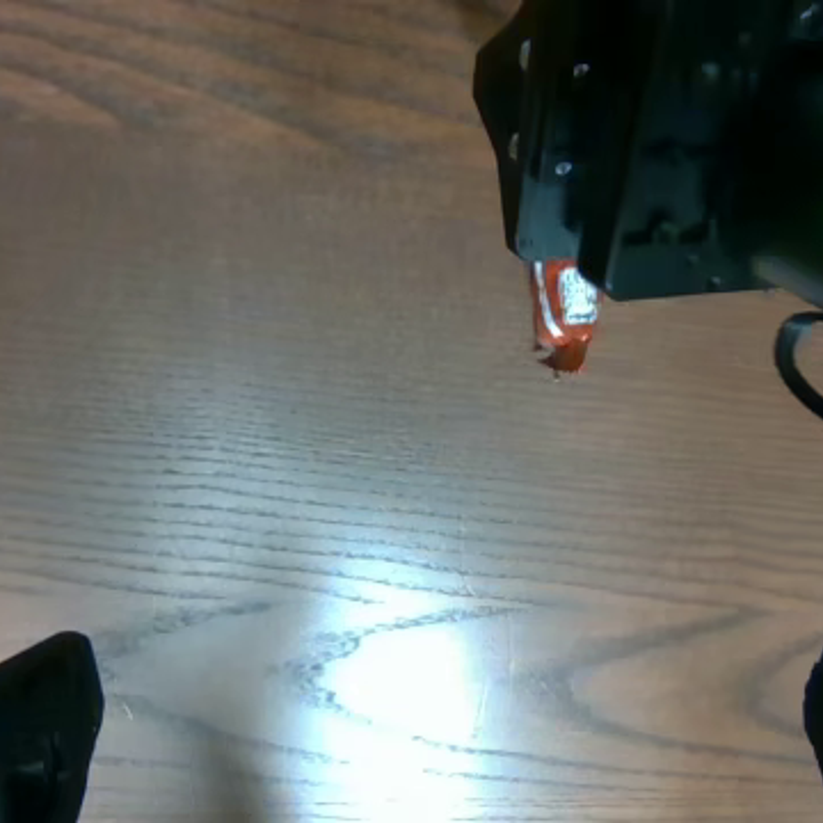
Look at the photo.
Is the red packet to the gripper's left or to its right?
Right
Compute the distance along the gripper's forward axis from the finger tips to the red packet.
175 mm
